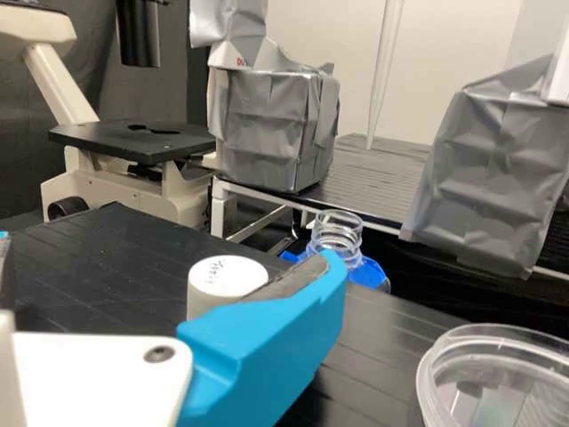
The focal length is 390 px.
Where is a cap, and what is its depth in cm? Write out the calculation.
Location: (227, 278)
Opposite edges: (187, 293), (261, 264)
Size in pixels = √((261 − 187)² + (293 − 264)²) = 79 px
Real size ≈ 3.8 cm
Distance = focal length × real size ÷ size in pixels = 390 × 3.8 ÷ 79 = 18.8 cm
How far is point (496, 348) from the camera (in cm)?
18.1
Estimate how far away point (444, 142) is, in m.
0.283
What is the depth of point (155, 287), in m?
0.217
